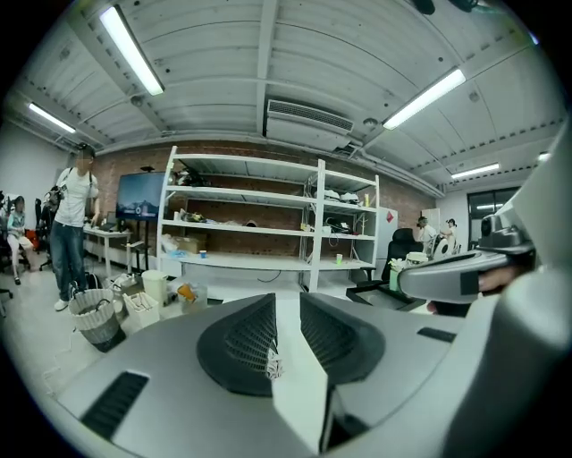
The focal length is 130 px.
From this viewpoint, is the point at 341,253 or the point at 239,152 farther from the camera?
the point at 341,253

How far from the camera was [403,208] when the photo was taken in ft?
9.265

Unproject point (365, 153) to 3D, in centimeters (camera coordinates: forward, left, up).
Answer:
(209.0, -140.2, 136.4)

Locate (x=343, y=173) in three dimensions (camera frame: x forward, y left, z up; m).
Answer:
(2.451, -1.093, 1.086)

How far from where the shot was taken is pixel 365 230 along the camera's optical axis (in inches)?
81.41

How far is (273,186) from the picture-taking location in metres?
2.174

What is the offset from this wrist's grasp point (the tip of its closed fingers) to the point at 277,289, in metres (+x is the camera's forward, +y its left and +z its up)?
(1.748, 0.162, -0.836)

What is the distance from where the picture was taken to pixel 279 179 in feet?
7.005

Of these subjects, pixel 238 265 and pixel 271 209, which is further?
pixel 271 209

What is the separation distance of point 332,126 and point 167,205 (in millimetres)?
2512

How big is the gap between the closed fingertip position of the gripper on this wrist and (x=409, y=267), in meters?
0.593

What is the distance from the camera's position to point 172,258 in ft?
4.214

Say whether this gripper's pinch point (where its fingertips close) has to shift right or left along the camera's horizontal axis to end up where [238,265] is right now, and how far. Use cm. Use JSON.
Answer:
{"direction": "left", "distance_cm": 58.3}

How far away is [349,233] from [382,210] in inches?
30.26

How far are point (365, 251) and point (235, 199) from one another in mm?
2263

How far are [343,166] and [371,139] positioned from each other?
0.740 meters

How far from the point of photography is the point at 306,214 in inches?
86.47

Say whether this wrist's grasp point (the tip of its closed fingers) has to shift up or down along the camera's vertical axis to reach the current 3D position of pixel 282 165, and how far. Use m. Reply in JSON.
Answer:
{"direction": "up", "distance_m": 0.821}

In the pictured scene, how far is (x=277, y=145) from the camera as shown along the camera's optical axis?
2192mm

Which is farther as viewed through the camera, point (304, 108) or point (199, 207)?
point (199, 207)

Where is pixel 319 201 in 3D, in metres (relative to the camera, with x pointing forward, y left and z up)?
(1.625, -0.386, 0.326)

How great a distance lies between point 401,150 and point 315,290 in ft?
10.590

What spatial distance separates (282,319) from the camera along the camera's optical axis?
14.61 inches

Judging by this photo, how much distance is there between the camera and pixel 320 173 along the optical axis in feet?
5.360

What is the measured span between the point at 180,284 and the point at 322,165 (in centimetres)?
249.6
